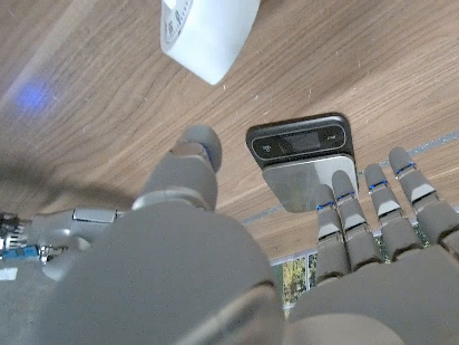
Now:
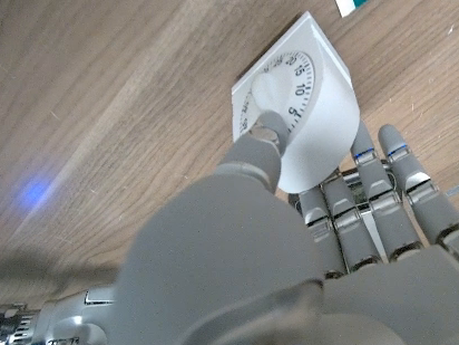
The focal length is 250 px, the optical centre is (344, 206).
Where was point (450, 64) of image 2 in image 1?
[392, 26]
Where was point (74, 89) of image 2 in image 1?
out of view
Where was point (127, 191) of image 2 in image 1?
[89, 103]
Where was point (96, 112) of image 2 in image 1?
[52, 17]
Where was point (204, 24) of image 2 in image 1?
out of view
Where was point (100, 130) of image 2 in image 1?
[57, 36]
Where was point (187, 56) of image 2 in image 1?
out of view
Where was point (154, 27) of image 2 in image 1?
out of view
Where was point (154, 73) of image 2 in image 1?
out of view
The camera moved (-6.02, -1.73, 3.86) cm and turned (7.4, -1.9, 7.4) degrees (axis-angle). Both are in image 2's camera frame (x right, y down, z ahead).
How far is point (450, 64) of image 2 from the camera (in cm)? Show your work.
Match in image 1: (392, 26)
Lens distortion: small, but non-square pixels can throw off triangulation
Depth ≈ 22.6 cm
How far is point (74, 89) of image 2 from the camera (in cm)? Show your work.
Match in image 1: out of view, so can't triangulate
Depth ≈ 18.7 cm
